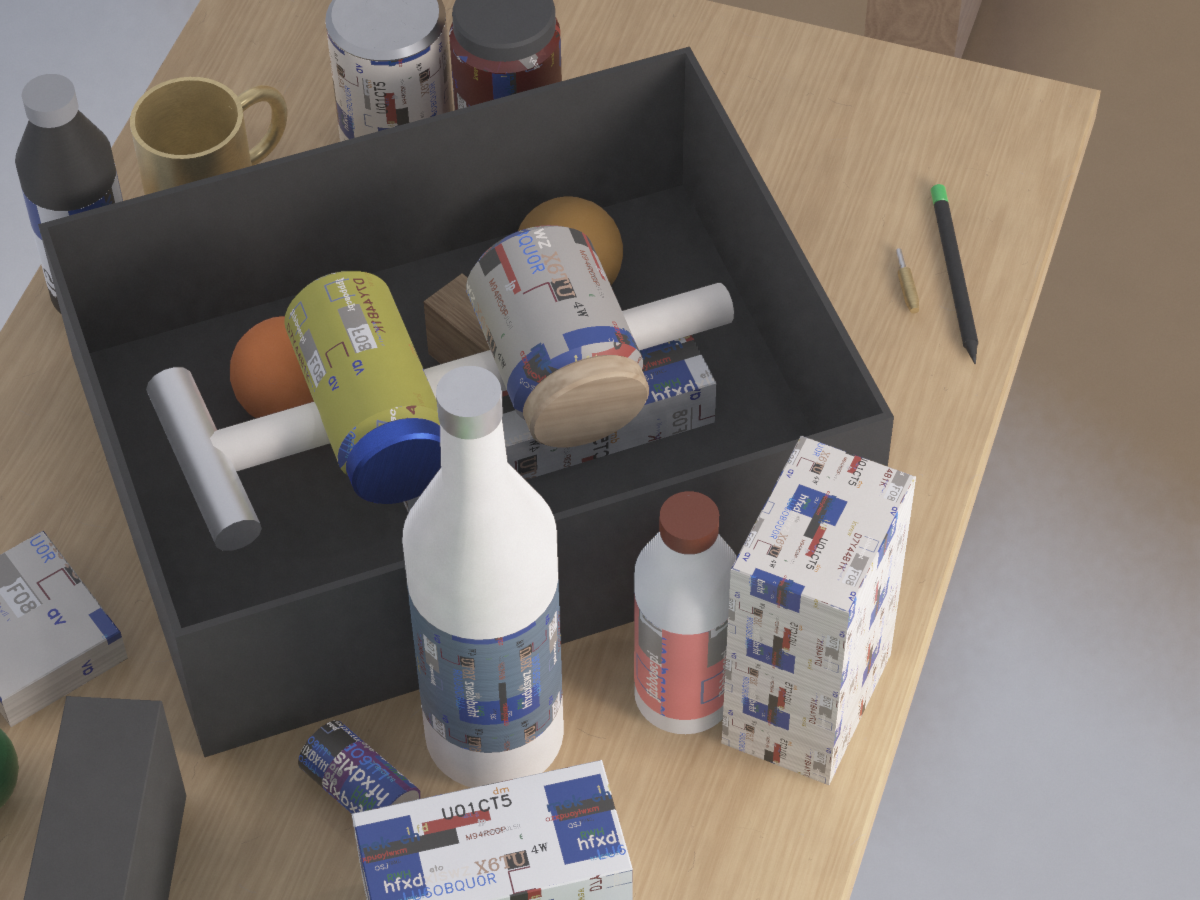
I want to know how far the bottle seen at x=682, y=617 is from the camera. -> 4.6 ft.
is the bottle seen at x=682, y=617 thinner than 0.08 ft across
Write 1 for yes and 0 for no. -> 0
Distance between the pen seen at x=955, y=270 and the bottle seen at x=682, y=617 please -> 1.3 ft.
